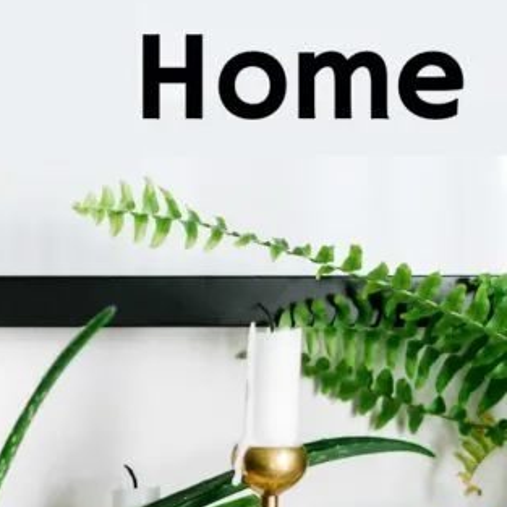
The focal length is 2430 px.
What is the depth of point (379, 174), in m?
1.161
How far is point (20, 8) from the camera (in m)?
1.153
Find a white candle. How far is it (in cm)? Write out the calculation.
Pixel: (274, 387)
Edge pixels: (271, 446), (276, 331)
Span in pixels = sqrt((276 - 271)**2 + (446 - 331)**2) = 115 px
Physical span ~ 5.0 cm
Depth = focal length * physical span / span in pixels = 2430 * 5.0 / 115 = 105.7 cm
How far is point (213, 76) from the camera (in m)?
1.158
